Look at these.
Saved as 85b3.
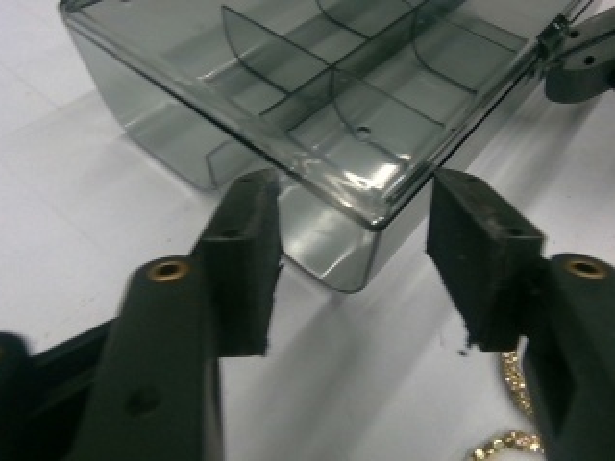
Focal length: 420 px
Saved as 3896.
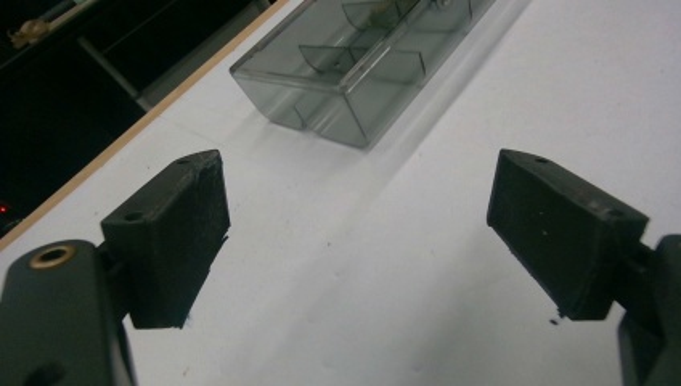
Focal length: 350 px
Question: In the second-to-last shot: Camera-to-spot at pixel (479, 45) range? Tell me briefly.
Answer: 208 mm.

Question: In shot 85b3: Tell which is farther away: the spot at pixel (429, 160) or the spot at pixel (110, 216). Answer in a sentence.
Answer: The spot at pixel (110, 216) is further.

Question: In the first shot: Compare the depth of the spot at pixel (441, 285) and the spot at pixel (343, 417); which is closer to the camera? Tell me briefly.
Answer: the spot at pixel (343, 417)

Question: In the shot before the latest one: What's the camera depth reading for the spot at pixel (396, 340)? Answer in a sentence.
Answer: That's 123 mm.

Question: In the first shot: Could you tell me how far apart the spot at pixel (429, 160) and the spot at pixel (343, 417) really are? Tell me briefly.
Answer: Roughly 71 mm in a straight line.

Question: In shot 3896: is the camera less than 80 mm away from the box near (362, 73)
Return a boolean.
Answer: false

